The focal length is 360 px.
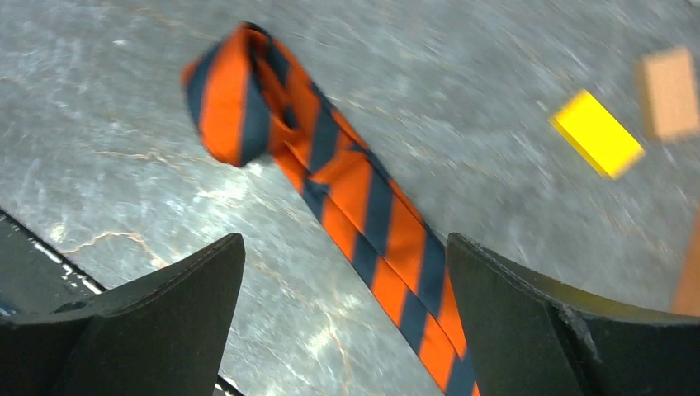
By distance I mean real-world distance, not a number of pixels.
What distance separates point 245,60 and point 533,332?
18.4 centimetres

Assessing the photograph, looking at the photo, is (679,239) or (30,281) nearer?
(679,239)

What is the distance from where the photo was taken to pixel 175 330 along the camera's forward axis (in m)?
0.090

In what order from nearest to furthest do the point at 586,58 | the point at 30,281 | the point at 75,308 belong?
the point at 75,308, the point at 586,58, the point at 30,281

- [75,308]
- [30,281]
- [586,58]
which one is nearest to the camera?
[75,308]

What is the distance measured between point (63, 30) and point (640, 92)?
1.294 ft

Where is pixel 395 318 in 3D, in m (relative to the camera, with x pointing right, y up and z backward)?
(0.034, -0.084, -0.252)

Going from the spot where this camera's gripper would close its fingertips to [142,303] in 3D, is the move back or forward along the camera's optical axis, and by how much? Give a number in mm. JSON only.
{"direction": "back", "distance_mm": 72}

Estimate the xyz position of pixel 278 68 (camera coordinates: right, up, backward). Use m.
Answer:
(-0.046, 0.087, -0.237)

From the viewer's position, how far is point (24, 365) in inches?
2.04

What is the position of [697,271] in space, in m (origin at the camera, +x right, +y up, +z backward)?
(0.222, -0.046, -0.226)

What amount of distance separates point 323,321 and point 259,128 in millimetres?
145

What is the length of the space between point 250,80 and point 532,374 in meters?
0.181

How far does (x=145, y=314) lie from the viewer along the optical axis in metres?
0.077

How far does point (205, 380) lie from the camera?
0.108m

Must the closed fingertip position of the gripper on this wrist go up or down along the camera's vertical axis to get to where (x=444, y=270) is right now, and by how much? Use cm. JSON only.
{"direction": "down", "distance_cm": 3.1}

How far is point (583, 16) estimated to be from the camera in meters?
0.224

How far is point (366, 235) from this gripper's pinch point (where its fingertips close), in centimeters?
9.0

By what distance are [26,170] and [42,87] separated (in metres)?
0.064

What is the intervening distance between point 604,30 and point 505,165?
10.3cm

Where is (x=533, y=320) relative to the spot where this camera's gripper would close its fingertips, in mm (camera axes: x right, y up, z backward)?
(43, -11, 70)

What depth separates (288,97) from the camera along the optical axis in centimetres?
23.7

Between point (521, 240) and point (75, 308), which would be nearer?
point (75, 308)

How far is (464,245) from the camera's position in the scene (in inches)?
5.04

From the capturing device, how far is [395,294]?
0.248 meters

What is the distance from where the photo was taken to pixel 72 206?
0.268 metres
